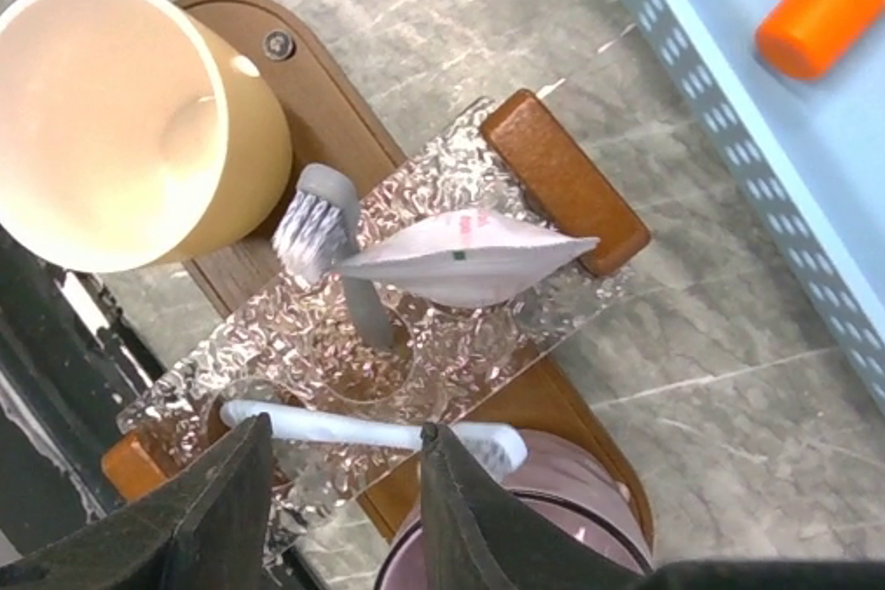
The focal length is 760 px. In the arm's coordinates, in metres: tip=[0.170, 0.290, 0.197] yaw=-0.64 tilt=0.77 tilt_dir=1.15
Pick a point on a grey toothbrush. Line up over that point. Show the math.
Grey toothbrush: at (313, 241)
Going straight down, the gripper lands at: (421, 357)
Gap right in the picture ≈ 0.000 m
Gap up in the picture ≈ 0.037 m
Picture right, in the arm's axes = (cos(yaw), sin(yaw)) = (cos(-0.64), sin(-0.64)) = (0.802, -0.597)
Picture up, in the arm's axes = (-sin(yaw), cos(yaw)) = (0.597, 0.802)
Move = gap right * picture right + gap up * picture up = 0.000 * (0.802, -0.597) + 0.037 * (0.597, 0.802) = (0.022, 0.030) m
Goal = tip + move = (0.170, 0.290) + (0.022, 0.030) = (0.192, 0.320) m
Length of the move = sqrt(0.022^2 + 0.030^2) = 0.037 m
Lined up to begin with (within 0.02 m)? 0.037 >= 0.02, so no
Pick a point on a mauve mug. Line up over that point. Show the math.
Mauve mug: at (561, 480)
Going straight down, the gripper lands at: (421, 357)
Gap right in the picture ≈ 0.045 m
Gap up in the picture ≈ -0.035 m
Picture right, in the arm's axes = (cos(yaw), sin(yaw)) = (cos(-0.64), sin(-0.64)) = (0.802, -0.597)
Picture up, in the arm's axes = (-sin(yaw), cos(yaw)) = (0.597, 0.802)
Move = gap right * picture right + gap up * picture up = 0.045 * (0.802, -0.597) + (-0.035) * (0.597, 0.802) = (0.015, -0.055) m
Goal = tip + move = (0.170, 0.290) + (0.015, -0.055) = (0.185, 0.235) m
Length of the move = sqrt(0.015^2 + (-0.055)^2) = 0.057 m
Lined up to begin with (within 0.02 m)? 0.057 >= 0.02, so no
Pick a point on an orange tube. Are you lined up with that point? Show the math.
Orange tube: at (802, 44)
Going straight down, the gripper lands at: (421, 357)
Gap right in the picture ≈ 0.126 m
Gap up in the picture ≈ 0.106 m
Picture right, in the arm's axes = (cos(yaw), sin(yaw)) = (cos(-0.64), sin(-0.64)) = (0.802, -0.597)
Picture up, in the arm's axes = (-sin(yaw), cos(yaw)) = (0.597, 0.802)
Move = gap right * picture right + gap up * picture up = 0.126 * (0.802, -0.597) + 0.106 * (0.597, 0.802) = (0.164, 0.010) m
Goal = tip + move = (0.170, 0.290) + (0.164, 0.010) = (0.334, 0.300) m
Length of the move = sqrt(0.164^2 + 0.010^2) = 0.164 m
Lined up (within 0.02 m)? 0.164 >= 0.02, so no
